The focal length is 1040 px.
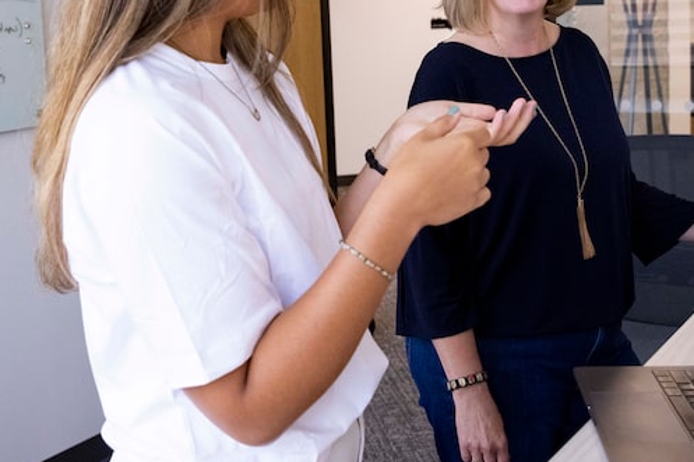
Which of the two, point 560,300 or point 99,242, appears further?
point 560,300

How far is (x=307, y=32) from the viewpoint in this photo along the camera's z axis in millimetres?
4202

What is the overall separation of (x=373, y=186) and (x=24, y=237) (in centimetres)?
199

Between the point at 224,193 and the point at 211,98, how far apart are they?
123 mm

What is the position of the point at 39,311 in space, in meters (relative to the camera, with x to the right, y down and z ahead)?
(-0.90, 0.24, 3.12)

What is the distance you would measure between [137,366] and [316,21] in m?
3.40

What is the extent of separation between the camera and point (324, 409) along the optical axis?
108 centimetres

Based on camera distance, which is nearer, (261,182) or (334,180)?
(261,182)

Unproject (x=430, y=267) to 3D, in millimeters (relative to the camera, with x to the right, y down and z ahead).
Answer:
(129, 55, 1588)

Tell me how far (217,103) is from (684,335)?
85 centimetres

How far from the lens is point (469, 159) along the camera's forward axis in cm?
102

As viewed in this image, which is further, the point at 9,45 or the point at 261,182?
the point at 9,45

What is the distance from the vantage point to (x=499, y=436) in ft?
5.28

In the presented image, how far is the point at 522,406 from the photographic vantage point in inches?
64.2

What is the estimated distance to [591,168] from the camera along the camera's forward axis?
5.40 feet

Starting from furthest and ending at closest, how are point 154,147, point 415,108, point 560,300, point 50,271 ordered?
point 560,300, point 415,108, point 50,271, point 154,147

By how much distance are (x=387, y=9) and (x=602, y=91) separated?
580 centimetres

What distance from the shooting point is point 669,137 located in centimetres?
254

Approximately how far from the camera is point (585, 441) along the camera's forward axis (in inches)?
46.9

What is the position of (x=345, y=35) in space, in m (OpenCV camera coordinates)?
(-0.01, -1.40, 7.36)

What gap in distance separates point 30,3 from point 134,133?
229 cm

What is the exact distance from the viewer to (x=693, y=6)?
3929 millimetres

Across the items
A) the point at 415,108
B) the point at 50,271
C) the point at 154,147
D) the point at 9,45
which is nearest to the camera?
the point at 154,147
